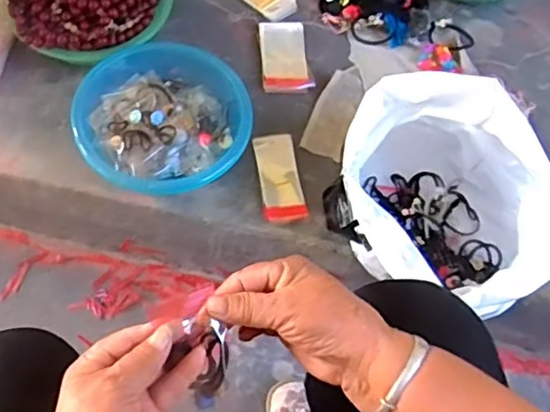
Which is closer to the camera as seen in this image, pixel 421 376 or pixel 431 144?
pixel 421 376

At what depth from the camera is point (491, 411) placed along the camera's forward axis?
1.212ft

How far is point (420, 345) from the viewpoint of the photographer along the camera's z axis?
1.294ft

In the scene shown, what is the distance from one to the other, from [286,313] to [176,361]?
0.271 feet

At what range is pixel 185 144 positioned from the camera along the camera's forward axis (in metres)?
0.746

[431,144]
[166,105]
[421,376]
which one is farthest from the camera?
[431,144]

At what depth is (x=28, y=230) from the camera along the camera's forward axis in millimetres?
875

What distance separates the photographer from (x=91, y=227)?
0.837 m

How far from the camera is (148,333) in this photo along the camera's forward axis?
0.393 m

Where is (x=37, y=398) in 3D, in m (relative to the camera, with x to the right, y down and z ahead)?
(-0.181, 0.147, 0.430)

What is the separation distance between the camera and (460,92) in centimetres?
73.5

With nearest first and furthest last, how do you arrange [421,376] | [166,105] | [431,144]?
[421,376]
[166,105]
[431,144]

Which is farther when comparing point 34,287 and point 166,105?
point 34,287

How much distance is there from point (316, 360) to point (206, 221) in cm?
38.5

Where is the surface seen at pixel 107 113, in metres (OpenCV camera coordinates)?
(-0.221, -0.121, 0.755)

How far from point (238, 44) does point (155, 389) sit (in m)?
0.643

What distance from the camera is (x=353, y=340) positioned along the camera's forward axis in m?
0.384

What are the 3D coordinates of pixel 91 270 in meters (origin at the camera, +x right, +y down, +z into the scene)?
(-0.289, 0.101, 0.900)

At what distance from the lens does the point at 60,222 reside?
83.8 cm

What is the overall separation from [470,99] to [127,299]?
546 millimetres

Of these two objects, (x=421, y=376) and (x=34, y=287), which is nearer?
(x=421, y=376)

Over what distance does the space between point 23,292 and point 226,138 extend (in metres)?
0.401

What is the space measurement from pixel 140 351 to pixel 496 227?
1.896ft
